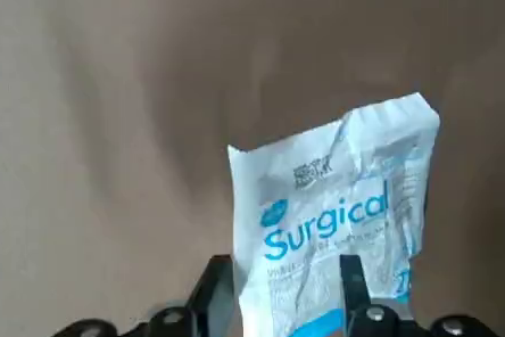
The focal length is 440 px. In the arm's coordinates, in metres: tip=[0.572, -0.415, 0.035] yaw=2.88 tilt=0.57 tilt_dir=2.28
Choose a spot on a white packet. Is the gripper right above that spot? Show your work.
White packet: at (328, 227)
Where the gripper would land: (288, 272)
Error right in the image ≈ 0.018 m
Error up in the image ≈ 0.012 m
Image right, in the arm's axes = (cos(yaw), sin(yaw)) = (cos(2.88), sin(2.88)) = (-0.966, 0.259)
Image up, in the arm's axes = (-sin(yaw), cos(yaw)) = (-0.259, -0.966)
Move = error right × image right + error up × image up = 0.018 × (-0.966, 0.259) + 0.012 × (-0.259, -0.966) = (-0.020, -0.007) m
Goal = tip + move = (0.572, -0.415) + (-0.020, -0.007) = (0.552, -0.422) m
Distance to move = √((-0.020)² + (-0.007)²) = 0.021 m
Lined up (within 0.02 m)? 0.021 ≥ 0.02, so no
